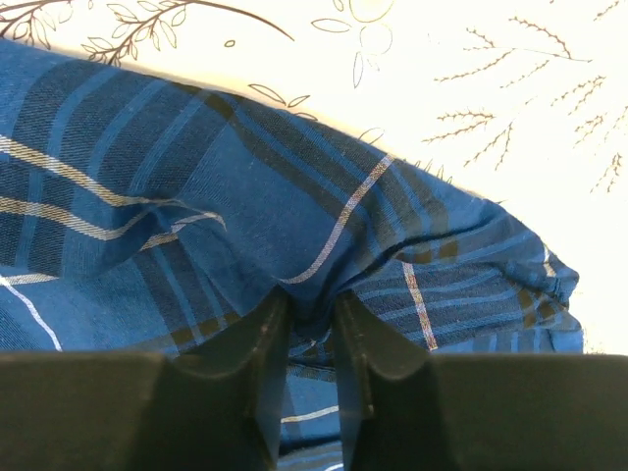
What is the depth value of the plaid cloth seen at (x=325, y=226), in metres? 0.117
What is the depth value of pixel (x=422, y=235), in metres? 0.130
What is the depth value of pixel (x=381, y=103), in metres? 0.121
